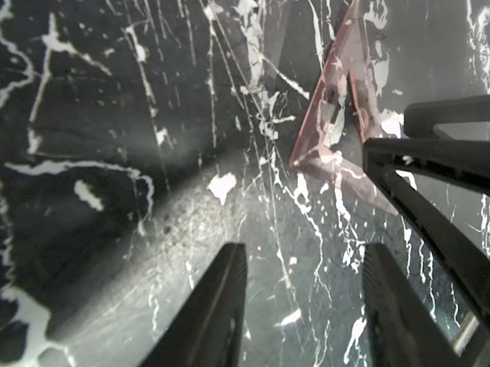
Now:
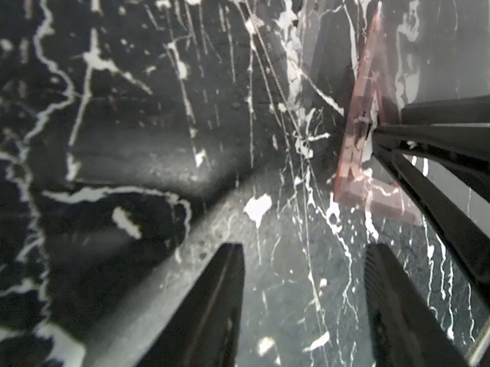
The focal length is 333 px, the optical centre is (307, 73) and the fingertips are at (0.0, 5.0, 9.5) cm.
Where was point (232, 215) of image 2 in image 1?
[195, 192]
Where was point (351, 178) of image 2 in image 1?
[319, 159]
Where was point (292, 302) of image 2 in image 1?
[261, 279]
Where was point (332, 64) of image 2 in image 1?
[295, 50]
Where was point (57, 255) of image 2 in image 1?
[20, 223]
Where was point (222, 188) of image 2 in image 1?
[185, 166]
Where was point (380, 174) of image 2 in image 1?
[350, 157]
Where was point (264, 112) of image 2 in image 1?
[226, 94]
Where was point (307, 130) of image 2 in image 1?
[270, 113]
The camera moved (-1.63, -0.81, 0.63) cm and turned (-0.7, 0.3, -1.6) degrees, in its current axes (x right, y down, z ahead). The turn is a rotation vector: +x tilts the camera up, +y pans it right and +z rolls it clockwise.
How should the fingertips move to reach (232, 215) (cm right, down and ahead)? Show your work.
Match in image 1: (195, 192)
Lens distortion: small
With the camera's turn undone = (195, 192) rotated by (0.7, -0.3, 1.6) degrees = (190, 184)
Disparity in x = 190 - 232 = -42 px
Pixels from centre = 190 - 307 = -117 px
Depth = (focal length × move right - pixels from centre × move ahead) / disparity = (333 × (-1.63) - (-117) × 0.63) / (-42) = (-542.79 - (-73.71)) / (-42) = -469.08 / (-42) = 11.2 cm
Right of the camera ≈ -2.5 cm
Down from the camera ≈ 4.5 cm
Offset = (right, down, depth) - fingertips = (-2.5, 4.5, 11.2) - (0.0, 5.0, 9.5) = (-2.5, -0.5, 1.7) cm
Between the fingers? no
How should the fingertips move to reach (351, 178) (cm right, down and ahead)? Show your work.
Match in image 1: (319, 159)
Lens distortion: small
With the camera's turn undone = (319, 159) rotated by (0.7, -0.3, 1.6) degrees = (315, 155)
Disparity in x = 315 - 351 = -36 px
Pixels from centre = 315 - 307 = 8 px
Depth = (focal length × move right - pixels from centre × move ahead) / disparity = (333 × (-1.63) - 8 × 0.63) / (-36) = (-542.79 - 5.04) / (-36) = -547.83 / (-36) = 15.2 cm
Right of the camera ≈ 2.0 cm
Down from the camera ≈ 4.5 cm
Offset = (right, down, depth) - fingertips = (2.0, 4.5, 15.2) - (0.0, 5.0, 9.5) = (2.0, -0.5, 5.7) cm
Between the fingers? no
